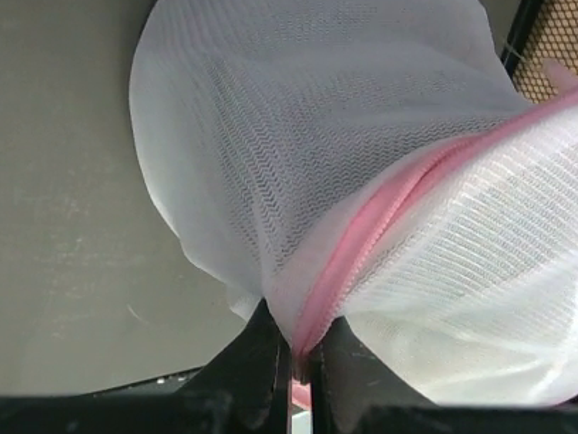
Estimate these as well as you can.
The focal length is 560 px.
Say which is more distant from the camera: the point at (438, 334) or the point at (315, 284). the point at (438, 334)
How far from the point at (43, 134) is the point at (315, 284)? 143 millimetres
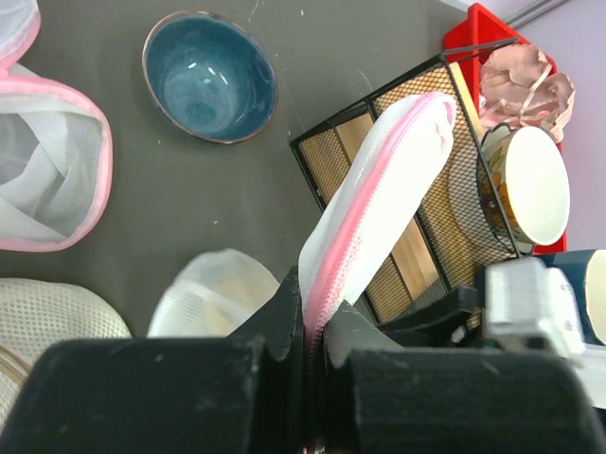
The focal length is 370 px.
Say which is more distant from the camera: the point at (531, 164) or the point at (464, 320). the point at (531, 164)
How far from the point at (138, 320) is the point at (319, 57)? 426 millimetres
